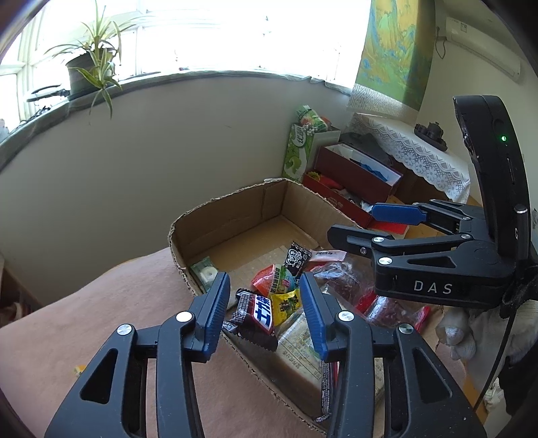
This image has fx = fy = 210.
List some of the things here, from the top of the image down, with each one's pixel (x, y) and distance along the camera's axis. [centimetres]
- green snack packet: [305, 115], 68.1 cm
- cardboard box: [302, 148], 74.3 cm
- cardboard box: [338, 162], 68.9 cm
- dark red box: [354, 212], 66.2 cm
- cardboard box: [243, 232], 26.9 cm
- black snack packet: [297, 256], 23.1 cm
- green snack packet: [204, 270], 21.0 cm
- clear plastic snack bag: [351, 278], 19.3 cm
- red candy packet: [274, 279], 20.0 cm
- yellow candy packet: [283, 305], 17.7 cm
- clear plastic snack bag: [388, 312], 16.1 cm
- black snack packet: [252, 320], 13.5 cm
- beige food package: [295, 348], 13.1 cm
- black snack packet: [330, 371], 10.6 cm

